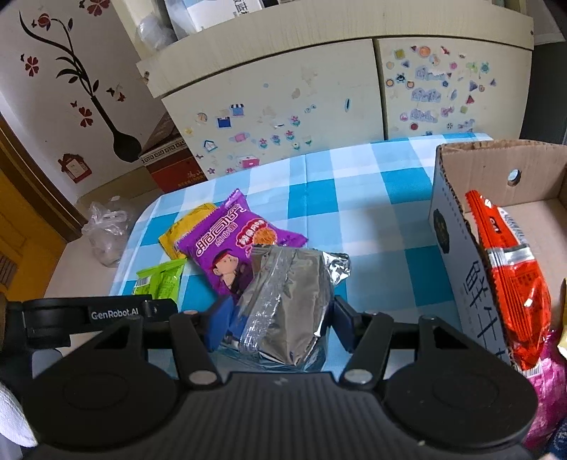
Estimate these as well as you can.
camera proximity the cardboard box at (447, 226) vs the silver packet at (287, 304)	The silver packet.
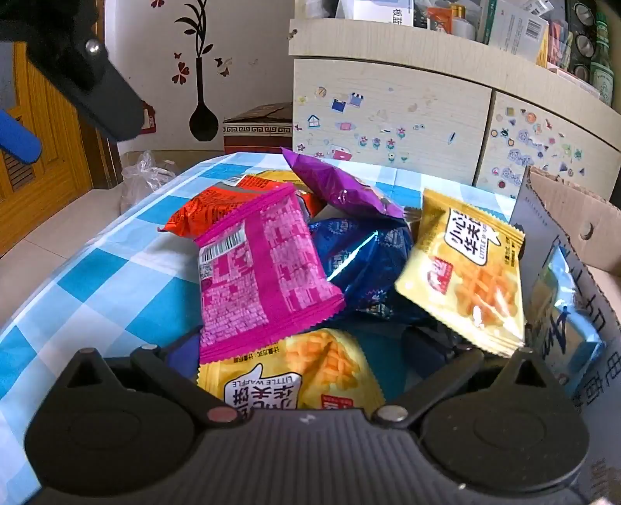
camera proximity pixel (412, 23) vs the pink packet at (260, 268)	The pink packet at (260, 268).
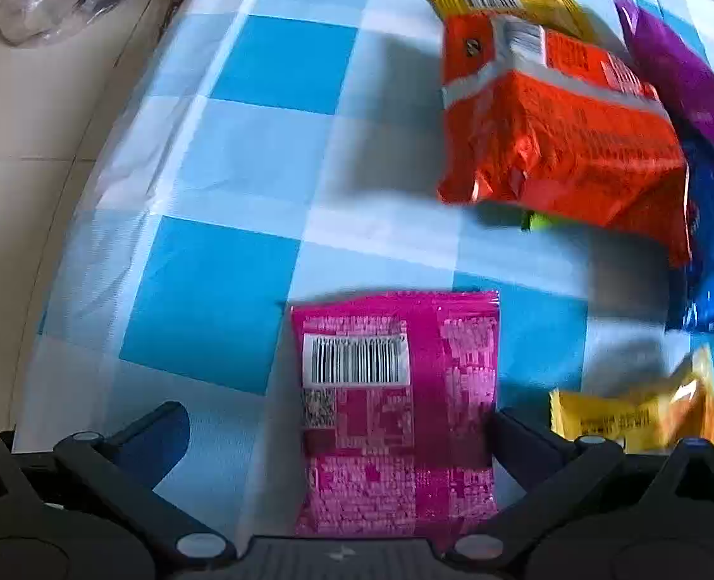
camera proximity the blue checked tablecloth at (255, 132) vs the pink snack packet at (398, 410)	The pink snack packet.
